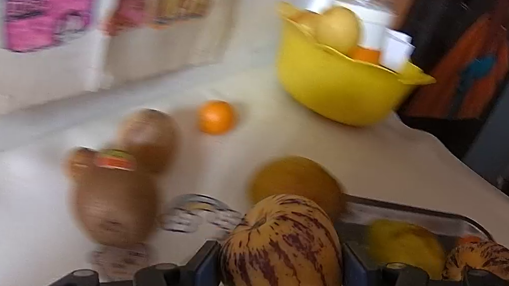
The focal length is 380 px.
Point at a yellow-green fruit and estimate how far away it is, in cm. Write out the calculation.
Location: (295, 175)
Endpoints: (254, 175), (344, 195)
Span in the image = sqrt((344 - 254)^2 + (195 - 175)^2) = 92 px
Actual span: about 6.6 cm
Depth = focal length * actual span / span in the image = 380 * 6.6 / 92 = 27.3 cm
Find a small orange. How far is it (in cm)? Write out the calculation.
Location: (216, 116)
Endpoints: (198, 117), (236, 117)
Span in the image = 236 - 198 = 38 px
Actual span: about 3.5 cm
Depth = focal length * actual span / span in the image = 380 * 3.5 / 38 = 35.0 cm
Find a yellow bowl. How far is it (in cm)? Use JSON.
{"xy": [354, 92], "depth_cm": 42.0}
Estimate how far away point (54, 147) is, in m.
0.248
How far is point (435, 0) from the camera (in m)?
0.675
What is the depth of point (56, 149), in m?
0.246
